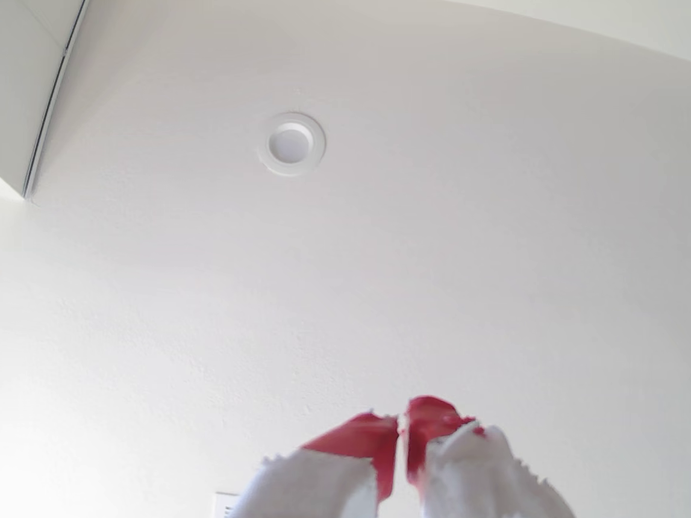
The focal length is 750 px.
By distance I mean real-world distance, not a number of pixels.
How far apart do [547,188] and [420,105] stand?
155 millimetres

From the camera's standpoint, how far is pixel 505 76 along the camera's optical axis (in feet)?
2.484

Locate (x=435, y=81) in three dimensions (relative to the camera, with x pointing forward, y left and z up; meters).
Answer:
(0.754, -0.094, 0.186)

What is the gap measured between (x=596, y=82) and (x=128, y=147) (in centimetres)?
50.8

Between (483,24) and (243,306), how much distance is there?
15.63 inches

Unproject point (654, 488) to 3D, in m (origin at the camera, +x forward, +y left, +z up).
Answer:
(0.671, -0.318, -0.235)

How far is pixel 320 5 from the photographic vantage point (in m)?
0.771

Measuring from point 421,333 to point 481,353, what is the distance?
6.1 cm

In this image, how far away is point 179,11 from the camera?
2.524 feet

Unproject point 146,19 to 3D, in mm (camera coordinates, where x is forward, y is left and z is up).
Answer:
(767, 222, 269)

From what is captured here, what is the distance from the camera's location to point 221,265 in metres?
0.717

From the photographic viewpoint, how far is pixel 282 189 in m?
0.731

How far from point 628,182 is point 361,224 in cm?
28.9

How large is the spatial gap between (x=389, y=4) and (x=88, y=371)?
501 mm

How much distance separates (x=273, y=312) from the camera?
709 mm

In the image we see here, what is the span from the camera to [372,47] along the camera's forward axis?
0.761 metres

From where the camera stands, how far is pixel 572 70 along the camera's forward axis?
2.494 ft

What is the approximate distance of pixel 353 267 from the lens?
71.6cm
